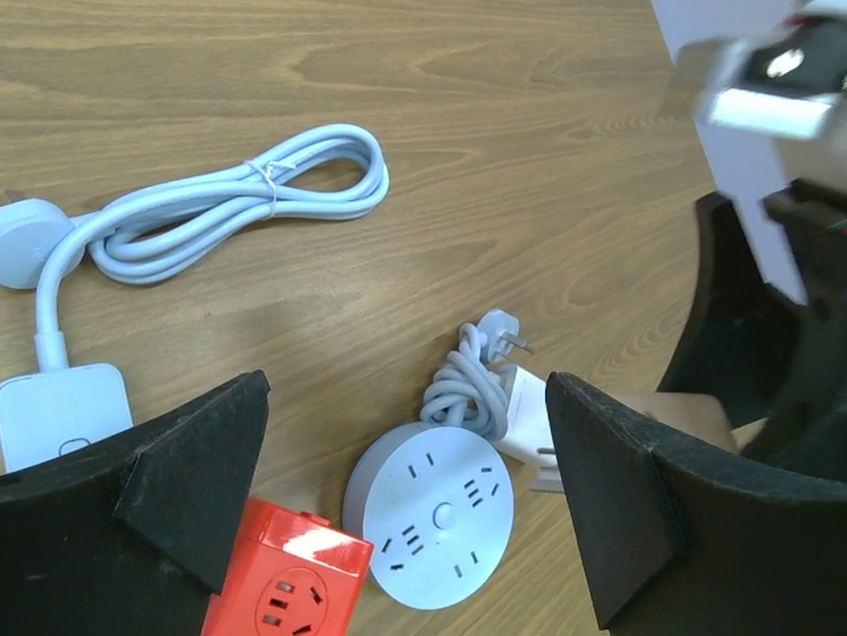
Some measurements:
Question: A guess about which side of the plug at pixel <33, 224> the red cube-shaped socket block at pixel <295, 577> is on turned out incorrect. Which side was guessed, left or right?
Answer: left

Question: Were the photo printed and hung upside down on a wall, which of the red cube-shaped socket block at pixel <295, 577> or the plug would be seen nearer the floor?
Answer: the plug

Question: Suppose the robot wants the plug to leave its view as fast as possible. Should it rotate the camera right or left?
Answer: right

Question: Using top-left origin pixel coordinates, which of the plug or the red cube-shaped socket block at pixel <295, 577> has the minimum vertical coordinate?
Answer: the plug

